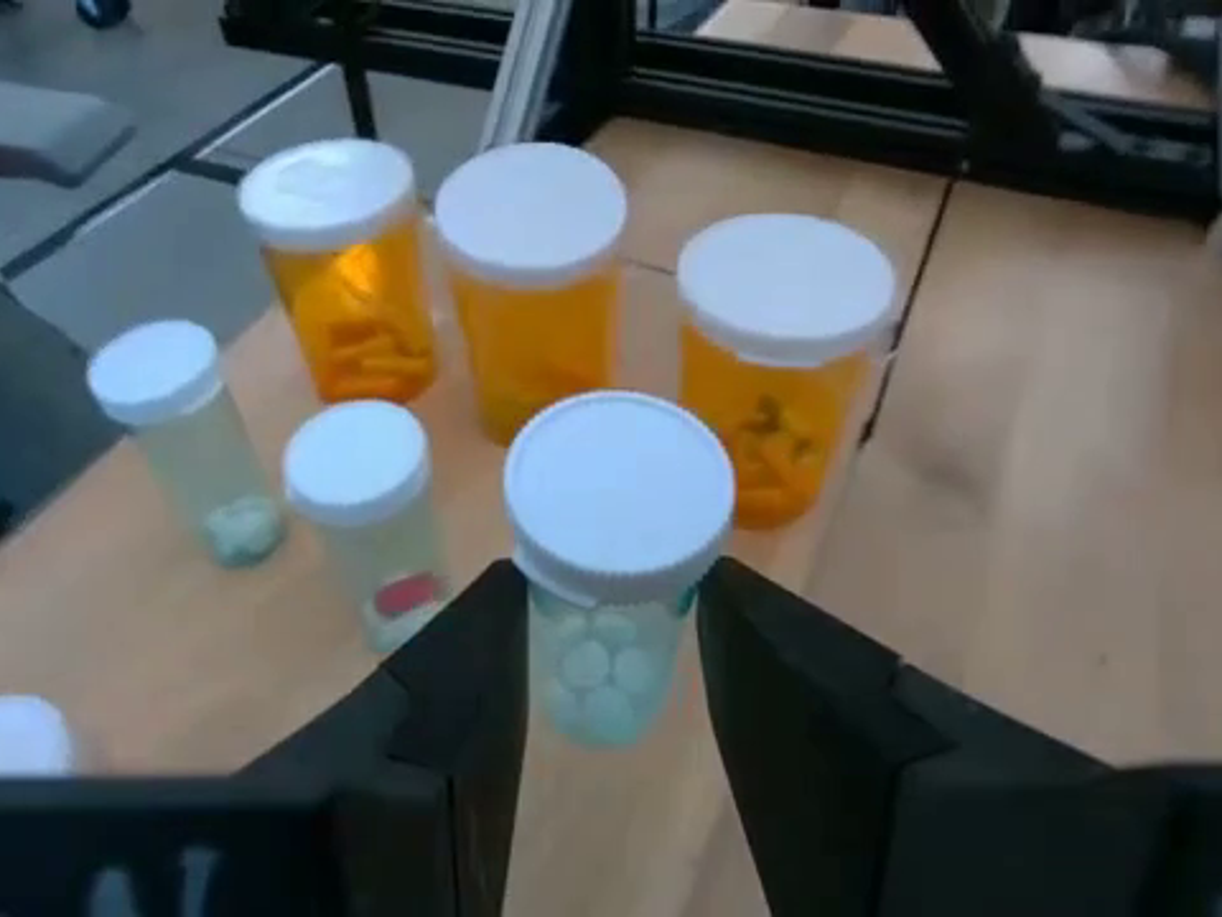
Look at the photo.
> To reach the small bottle seen at (161, 393) starting at the white cap seen at (619, 480), which would be the wrong way to move in the image, left or right?
right
> Which of the small bottle seen at (161, 393) or the white cap seen at (619, 480) could be slid left, as the camera sees it, without getting any closer to the other?
the small bottle
> If a photographer sorted just the white cap seen at (619, 480) and the small bottle seen at (161, 393) into near and far layers, would the white cap seen at (619, 480) go in the background or the foreground?
the foreground
